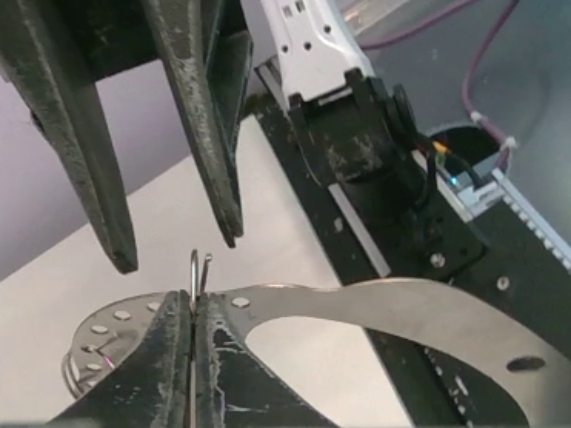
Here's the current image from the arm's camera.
For the log: distance between pixel (54,80) and pixel (86,245)? Measure in cm. Digits only.
=> 68.0
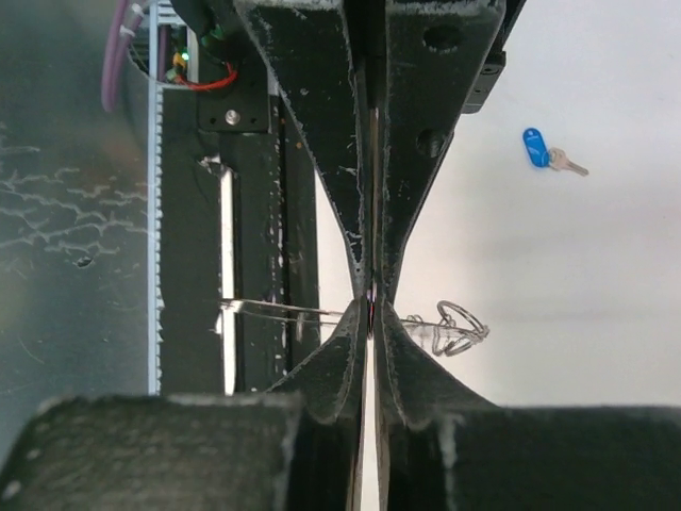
For the log: distance between pixel (36,302) and pixel (201,237)? Measure in cm. Digits only.
=> 15.9
